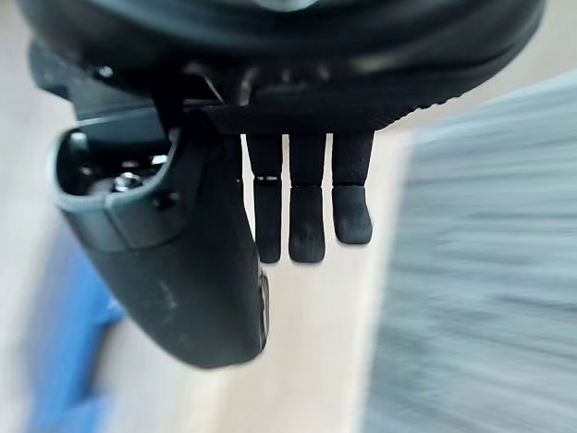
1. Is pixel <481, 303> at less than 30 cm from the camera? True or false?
False.
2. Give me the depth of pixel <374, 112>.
7.1 cm.
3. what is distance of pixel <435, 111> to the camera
61.9 cm.
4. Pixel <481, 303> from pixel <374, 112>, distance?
55.4 cm.
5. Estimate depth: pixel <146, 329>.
6.9 cm.
